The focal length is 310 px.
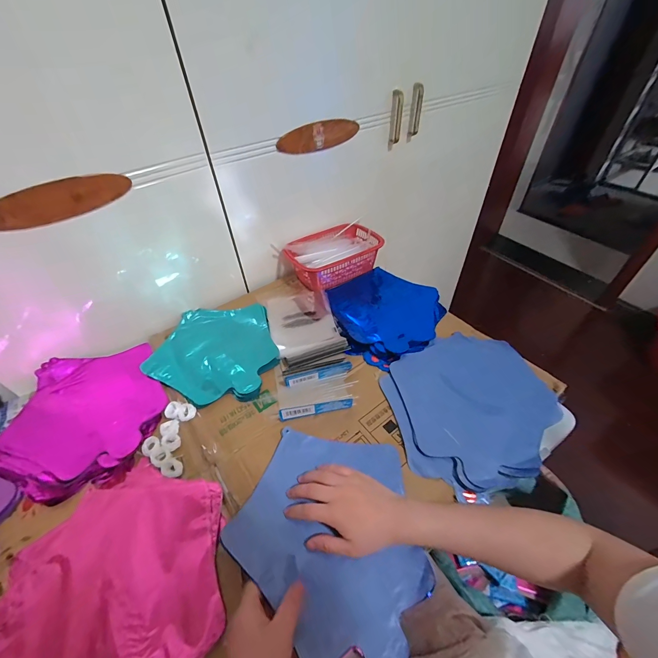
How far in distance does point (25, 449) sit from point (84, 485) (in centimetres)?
13.1

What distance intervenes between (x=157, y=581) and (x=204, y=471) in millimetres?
122

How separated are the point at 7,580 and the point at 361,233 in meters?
0.81

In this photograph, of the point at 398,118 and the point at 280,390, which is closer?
the point at 280,390

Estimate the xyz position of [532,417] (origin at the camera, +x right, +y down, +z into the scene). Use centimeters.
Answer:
(31.4, 13.6, 47.9)

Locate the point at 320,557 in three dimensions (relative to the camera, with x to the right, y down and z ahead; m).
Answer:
(-0.010, 0.268, 0.364)

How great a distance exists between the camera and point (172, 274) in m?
0.65

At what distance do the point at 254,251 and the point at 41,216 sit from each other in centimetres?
35.4

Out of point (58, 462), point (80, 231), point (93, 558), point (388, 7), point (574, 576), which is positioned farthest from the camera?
point (388, 7)

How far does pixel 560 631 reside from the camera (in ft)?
1.83

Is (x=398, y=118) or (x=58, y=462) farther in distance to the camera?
(x=398, y=118)

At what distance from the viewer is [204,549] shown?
36.9 cm

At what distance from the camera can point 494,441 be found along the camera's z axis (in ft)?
1.50

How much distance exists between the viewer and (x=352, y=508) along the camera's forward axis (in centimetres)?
37.5

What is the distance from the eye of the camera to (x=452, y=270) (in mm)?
1273

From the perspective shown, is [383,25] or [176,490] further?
[383,25]

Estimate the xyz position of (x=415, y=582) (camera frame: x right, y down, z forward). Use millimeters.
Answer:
(97, 284, 348)

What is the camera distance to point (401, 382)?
52.2cm

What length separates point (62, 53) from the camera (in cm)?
52.3

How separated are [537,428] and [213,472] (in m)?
0.48

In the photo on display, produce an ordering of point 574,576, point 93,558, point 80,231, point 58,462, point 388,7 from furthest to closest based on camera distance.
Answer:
point 388,7 > point 80,231 > point 58,462 > point 93,558 > point 574,576

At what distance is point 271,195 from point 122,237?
0.964ft

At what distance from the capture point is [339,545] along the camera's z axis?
35.6 cm
